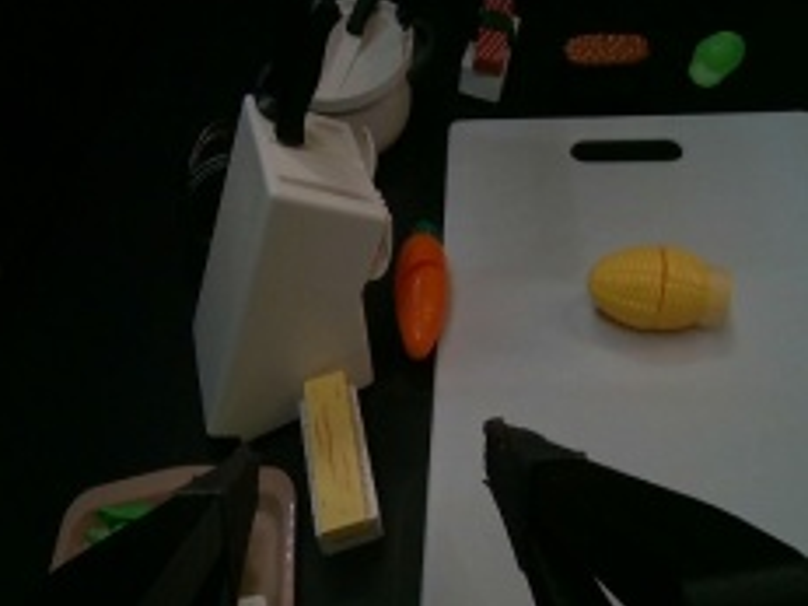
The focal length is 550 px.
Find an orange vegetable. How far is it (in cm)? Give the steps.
Pixel: (421, 274)
Edge pixels: (397, 292), (445, 292)
Size in the image = 445 - 397 = 48 px
True size ≈ 3.1 cm
Depth = focal length × true size / size in the image = 550 × 3.1 / 48 = 35.5 cm
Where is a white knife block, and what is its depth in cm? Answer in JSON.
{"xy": [299, 232], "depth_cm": 26.5}
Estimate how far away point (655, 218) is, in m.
0.386
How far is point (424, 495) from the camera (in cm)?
32.0
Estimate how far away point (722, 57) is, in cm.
43.8
